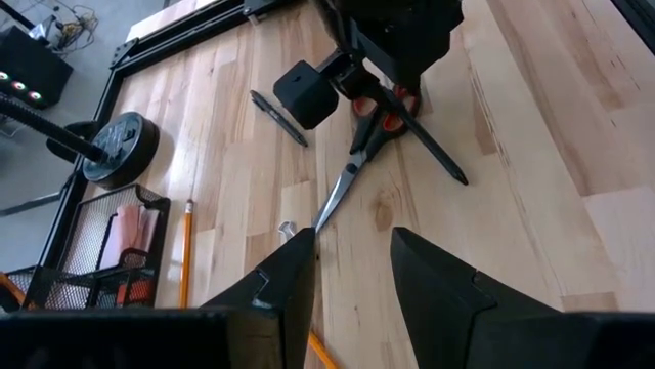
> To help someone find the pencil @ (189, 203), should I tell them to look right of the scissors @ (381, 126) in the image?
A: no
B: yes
A
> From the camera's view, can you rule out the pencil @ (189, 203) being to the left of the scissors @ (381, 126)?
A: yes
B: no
B
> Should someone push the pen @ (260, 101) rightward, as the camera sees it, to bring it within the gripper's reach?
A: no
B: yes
B
